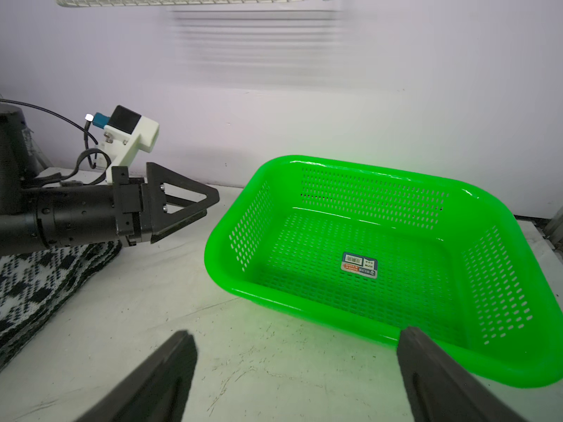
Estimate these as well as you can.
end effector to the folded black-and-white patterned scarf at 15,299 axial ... 161 millimeters.
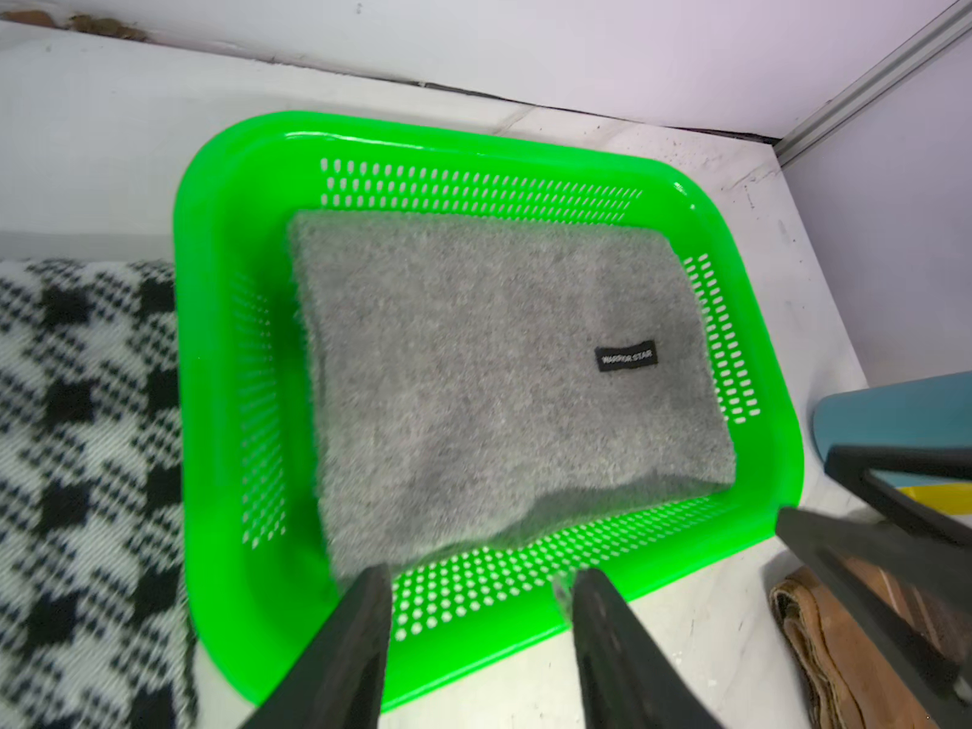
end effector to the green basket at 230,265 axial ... 136 millimeters.
